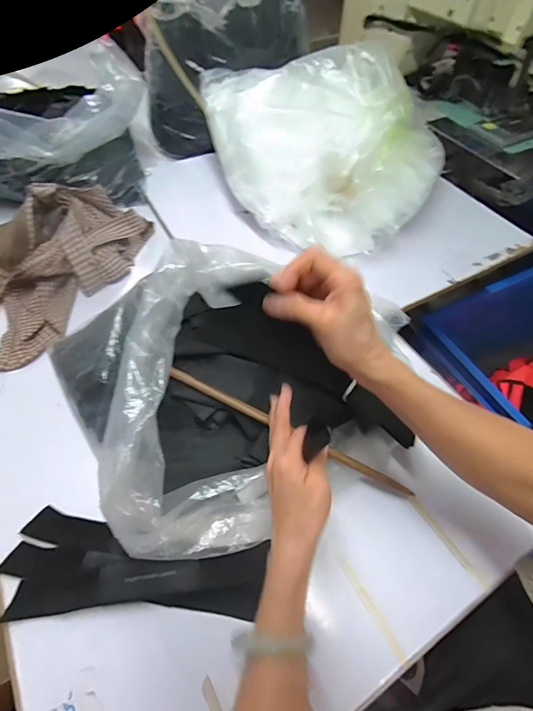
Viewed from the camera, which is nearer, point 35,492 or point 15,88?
point 35,492

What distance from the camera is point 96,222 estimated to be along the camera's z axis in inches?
26.72

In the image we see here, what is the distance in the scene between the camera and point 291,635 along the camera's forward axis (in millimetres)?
291

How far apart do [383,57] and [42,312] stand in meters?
0.70

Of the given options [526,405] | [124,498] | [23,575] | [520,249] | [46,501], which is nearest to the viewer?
[124,498]

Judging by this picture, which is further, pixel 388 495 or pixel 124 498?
pixel 388 495

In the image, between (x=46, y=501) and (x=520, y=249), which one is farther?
(x=520, y=249)

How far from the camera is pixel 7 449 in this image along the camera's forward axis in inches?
18.91

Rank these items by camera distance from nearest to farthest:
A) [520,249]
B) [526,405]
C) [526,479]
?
1. [526,479]
2. [520,249]
3. [526,405]

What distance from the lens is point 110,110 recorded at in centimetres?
68.4

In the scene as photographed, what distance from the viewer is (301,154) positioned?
620 millimetres

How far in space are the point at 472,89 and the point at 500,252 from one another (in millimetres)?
440

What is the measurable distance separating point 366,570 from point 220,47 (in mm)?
909

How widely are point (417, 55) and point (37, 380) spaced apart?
42.38 inches

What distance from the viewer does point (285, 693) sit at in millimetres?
293

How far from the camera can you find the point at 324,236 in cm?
63.1

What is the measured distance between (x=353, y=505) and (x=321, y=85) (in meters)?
0.66

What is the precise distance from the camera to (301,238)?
0.66m

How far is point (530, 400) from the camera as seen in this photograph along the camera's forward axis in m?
1.14

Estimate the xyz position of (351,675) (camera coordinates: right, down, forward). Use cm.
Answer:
(8.4, 31.6, 36.2)

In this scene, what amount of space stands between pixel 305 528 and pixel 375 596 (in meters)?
0.16

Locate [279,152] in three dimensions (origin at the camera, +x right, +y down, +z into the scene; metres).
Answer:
(0.022, -0.344, 0.621)

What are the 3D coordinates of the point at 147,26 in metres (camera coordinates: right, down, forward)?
(-0.244, -0.675, 0.752)
